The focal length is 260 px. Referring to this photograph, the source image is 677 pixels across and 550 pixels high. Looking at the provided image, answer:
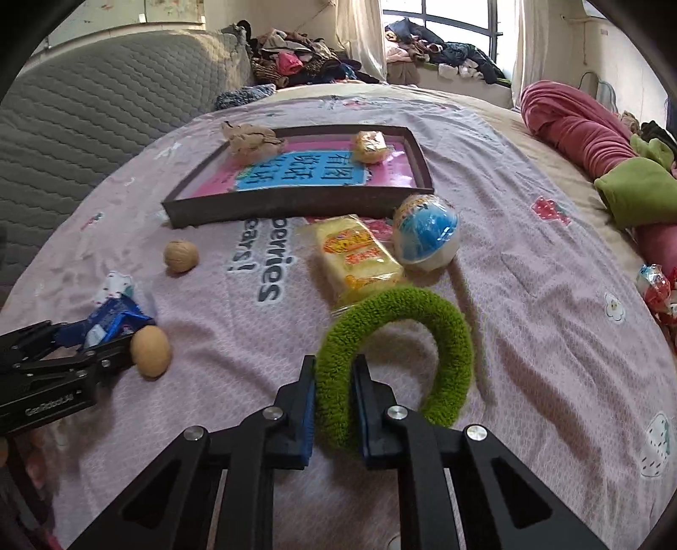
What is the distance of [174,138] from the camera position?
0.53m

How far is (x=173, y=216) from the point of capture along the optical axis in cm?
25.2

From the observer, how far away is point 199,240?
0.23 metres

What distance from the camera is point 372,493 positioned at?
9.0cm

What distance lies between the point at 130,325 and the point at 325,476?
167 mm

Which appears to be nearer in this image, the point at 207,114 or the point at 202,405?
the point at 202,405

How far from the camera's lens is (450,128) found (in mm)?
429

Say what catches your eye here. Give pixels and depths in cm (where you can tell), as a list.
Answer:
- small wrapped candy (654, 288)
- grey quilted headboard (85, 110)
- tray (296, 207): 23.8 cm
- green fuzzy ring (398, 356)
- yellow cracker pack (358, 258): 15.2 cm

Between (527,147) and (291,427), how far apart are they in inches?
29.05

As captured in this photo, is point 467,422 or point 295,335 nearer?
point 467,422

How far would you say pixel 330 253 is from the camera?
160 millimetres

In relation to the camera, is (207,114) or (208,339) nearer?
(208,339)

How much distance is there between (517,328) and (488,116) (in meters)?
0.95

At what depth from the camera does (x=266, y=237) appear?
22.7 centimetres

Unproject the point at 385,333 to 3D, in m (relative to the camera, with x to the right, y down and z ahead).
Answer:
(0.028, 0.021, 0.144)

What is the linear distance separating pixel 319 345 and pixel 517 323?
0.13 metres

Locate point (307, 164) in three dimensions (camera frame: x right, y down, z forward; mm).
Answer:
(-39, -178, 319)

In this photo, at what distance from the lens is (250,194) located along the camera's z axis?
0.23m
